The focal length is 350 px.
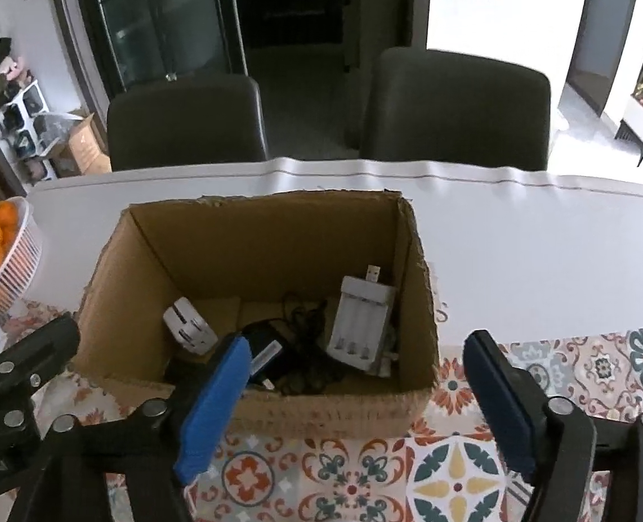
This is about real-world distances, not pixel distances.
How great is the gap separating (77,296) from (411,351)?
0.441 m

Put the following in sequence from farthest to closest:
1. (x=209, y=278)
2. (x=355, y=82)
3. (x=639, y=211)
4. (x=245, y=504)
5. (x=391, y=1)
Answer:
(x=355, y=82), (x=391, y=1), (x=639, y=211), (x=209, y=278), (x=245, y=504)

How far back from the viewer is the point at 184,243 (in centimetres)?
29.1

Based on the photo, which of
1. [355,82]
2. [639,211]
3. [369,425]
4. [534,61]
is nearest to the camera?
[369,425]

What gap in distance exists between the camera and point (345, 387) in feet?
0.970

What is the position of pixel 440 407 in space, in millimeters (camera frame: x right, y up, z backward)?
(105, -136, -285)

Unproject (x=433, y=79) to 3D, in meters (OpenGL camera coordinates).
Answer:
(0.205, 0.344, -0.566)

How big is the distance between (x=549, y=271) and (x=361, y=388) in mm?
269

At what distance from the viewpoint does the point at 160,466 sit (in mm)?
58

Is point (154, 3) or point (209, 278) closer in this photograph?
point (209, 278)

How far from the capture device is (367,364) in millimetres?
281

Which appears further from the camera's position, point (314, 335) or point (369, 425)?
point (314, 335)

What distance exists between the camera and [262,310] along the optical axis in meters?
0.356

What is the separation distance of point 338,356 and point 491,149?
53.5 cm

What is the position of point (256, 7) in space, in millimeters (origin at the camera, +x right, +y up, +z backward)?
(-630, 2193, -2406)

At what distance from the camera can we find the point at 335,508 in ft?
0.785

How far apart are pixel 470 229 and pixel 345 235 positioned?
21.9 centimetres

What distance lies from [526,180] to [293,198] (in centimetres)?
40.2

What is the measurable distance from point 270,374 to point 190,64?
4.841 feet

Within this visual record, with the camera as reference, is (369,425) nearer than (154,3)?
Yes

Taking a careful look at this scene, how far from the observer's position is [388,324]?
0.287 m

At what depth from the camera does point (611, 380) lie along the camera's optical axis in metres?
0.261

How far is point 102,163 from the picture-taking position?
1.511 meters
